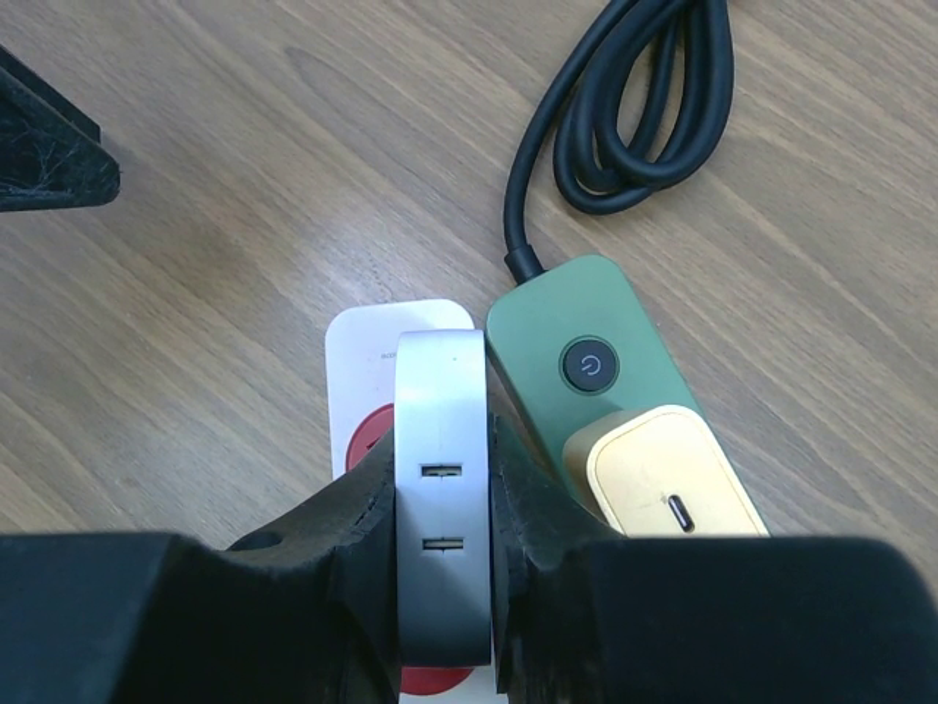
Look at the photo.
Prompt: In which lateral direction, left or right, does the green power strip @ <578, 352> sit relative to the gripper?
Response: right

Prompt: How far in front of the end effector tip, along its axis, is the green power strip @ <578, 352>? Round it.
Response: around 3 centimeters

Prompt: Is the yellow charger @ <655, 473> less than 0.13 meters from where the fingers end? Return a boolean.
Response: true

